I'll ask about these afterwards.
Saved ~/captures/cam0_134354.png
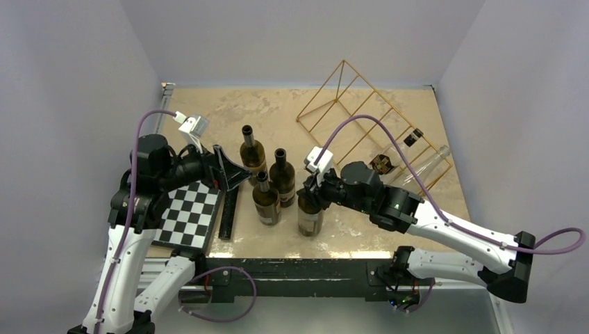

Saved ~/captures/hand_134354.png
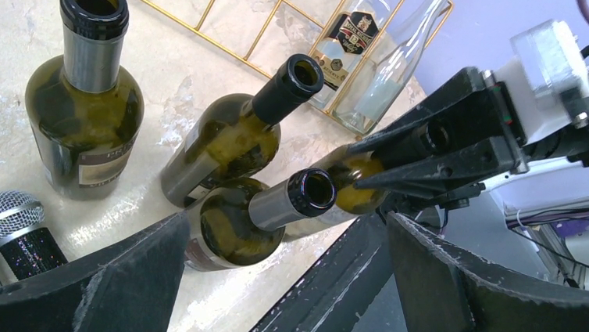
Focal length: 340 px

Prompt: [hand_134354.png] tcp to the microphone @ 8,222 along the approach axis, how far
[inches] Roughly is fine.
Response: 3 inches.

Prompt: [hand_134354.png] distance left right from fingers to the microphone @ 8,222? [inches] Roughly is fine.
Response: Left 10 inches.

